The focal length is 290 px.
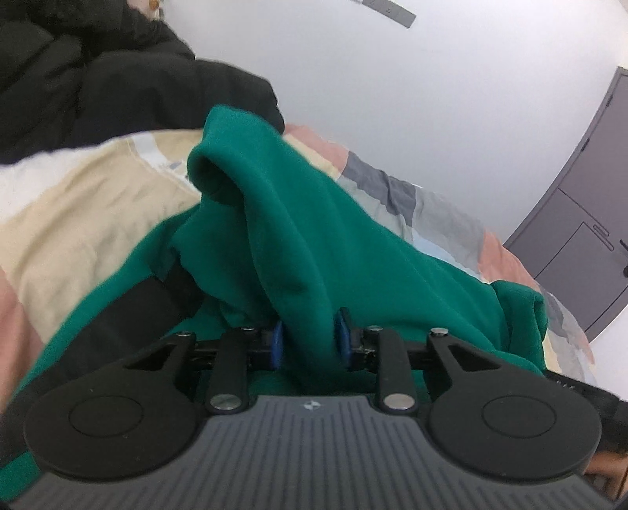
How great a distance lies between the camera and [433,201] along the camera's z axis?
53.2 centimetres

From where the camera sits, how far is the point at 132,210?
20.9cm

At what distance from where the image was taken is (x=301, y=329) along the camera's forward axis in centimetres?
11.8

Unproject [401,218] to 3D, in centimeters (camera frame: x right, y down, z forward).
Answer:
(13.7, -4.2, 44.4)

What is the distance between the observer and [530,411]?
44mm

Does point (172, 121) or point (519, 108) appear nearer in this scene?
point (172, 121)

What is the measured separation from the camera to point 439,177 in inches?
55.61

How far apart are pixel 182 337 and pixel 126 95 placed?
0.313 m

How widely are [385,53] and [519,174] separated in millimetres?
979

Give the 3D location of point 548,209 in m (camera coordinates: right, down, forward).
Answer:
(1.355, -0.208, 1.276)

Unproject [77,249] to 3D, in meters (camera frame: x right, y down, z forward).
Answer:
(-0.156, 0.003, 0.145)

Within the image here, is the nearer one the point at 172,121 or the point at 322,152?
the point at 172,121

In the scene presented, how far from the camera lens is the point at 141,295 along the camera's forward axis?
139 millimetres

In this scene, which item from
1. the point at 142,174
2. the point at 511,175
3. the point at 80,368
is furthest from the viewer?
the point at 511,175

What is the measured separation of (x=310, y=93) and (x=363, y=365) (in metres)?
1.393

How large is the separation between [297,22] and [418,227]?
1.197m

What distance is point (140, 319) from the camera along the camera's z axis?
0.424 ft

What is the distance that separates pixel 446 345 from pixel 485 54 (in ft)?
5.112

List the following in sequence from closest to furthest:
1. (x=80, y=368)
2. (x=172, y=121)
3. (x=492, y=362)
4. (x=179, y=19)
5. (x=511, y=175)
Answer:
(x=492, y=362) → (x=80, y=368) → (x=172, y=121) → (x=179, y=19) → (x=511, y=175)

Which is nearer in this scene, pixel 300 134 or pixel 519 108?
pixel 300 134

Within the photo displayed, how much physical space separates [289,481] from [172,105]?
0.384m

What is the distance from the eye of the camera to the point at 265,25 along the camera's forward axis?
1069 mm

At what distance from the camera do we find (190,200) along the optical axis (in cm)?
25.1
